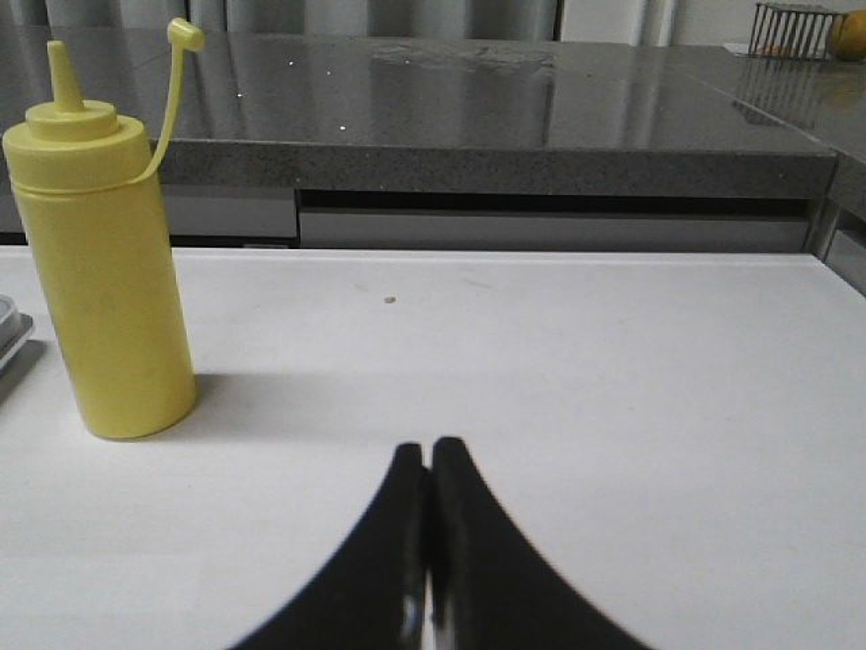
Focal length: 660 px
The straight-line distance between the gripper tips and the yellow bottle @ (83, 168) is 25 cm.
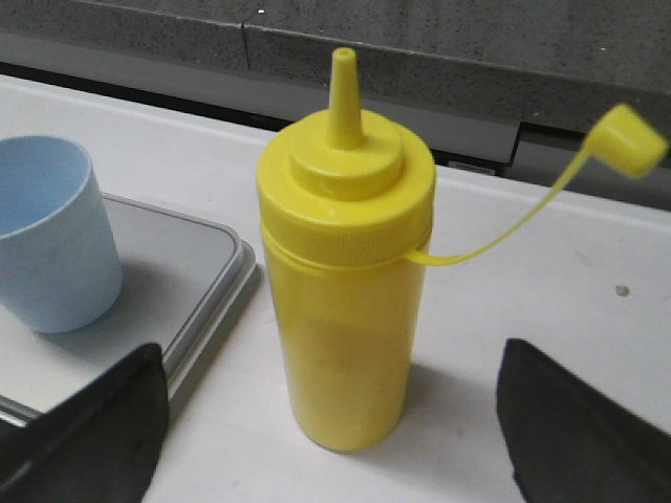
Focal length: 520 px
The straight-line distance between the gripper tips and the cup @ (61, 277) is 18 cm.
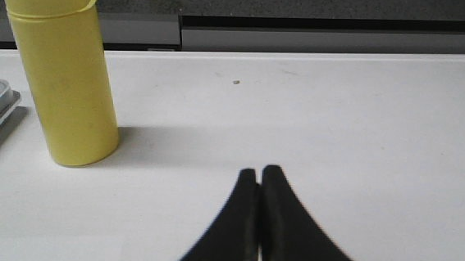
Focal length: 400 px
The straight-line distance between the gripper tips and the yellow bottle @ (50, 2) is 25 cm.
